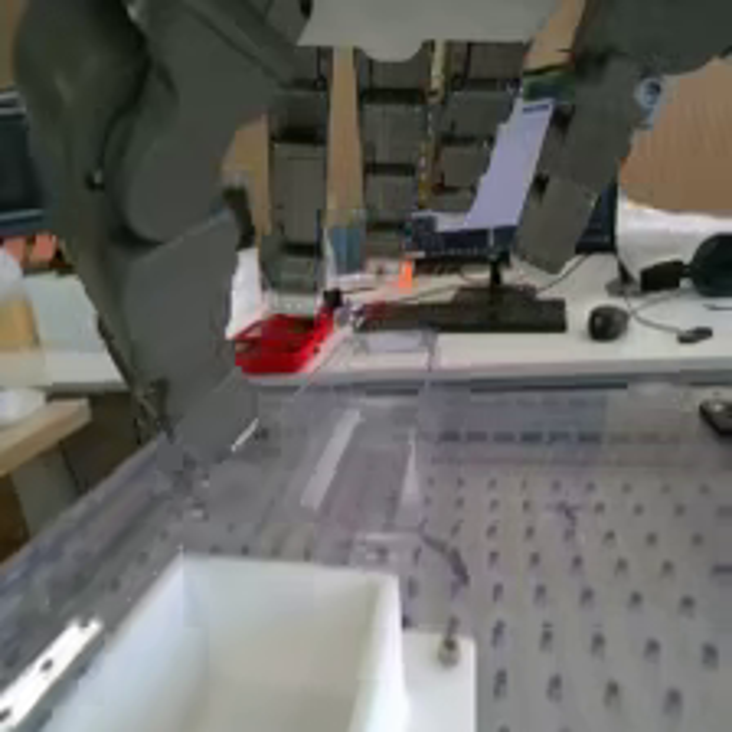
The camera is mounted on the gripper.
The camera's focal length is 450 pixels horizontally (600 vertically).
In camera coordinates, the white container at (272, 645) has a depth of 0.222 m.
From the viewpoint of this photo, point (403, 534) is 0.311 m away.
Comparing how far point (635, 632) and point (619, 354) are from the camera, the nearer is point (635, 632).
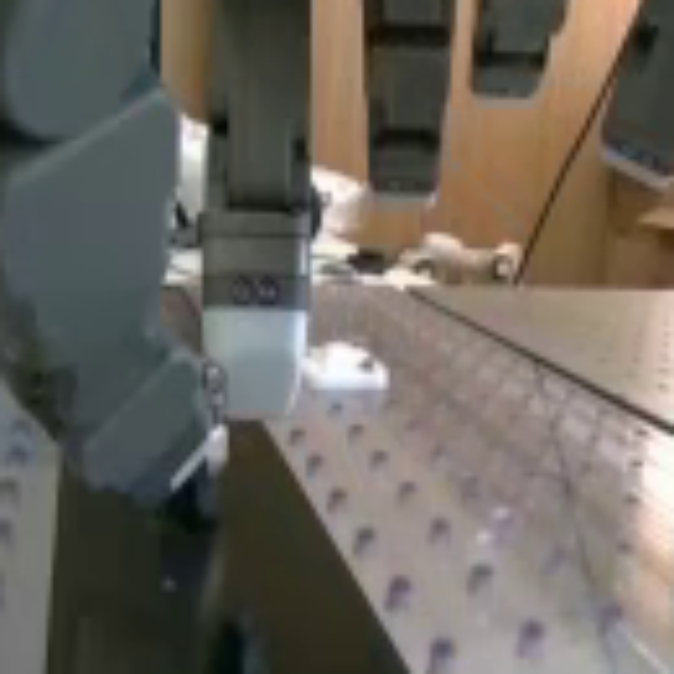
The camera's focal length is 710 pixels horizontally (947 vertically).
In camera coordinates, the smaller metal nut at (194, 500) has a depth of 0.195 m.
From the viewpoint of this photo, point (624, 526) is 0.224 m away.
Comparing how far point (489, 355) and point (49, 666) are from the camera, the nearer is point (49, 666).
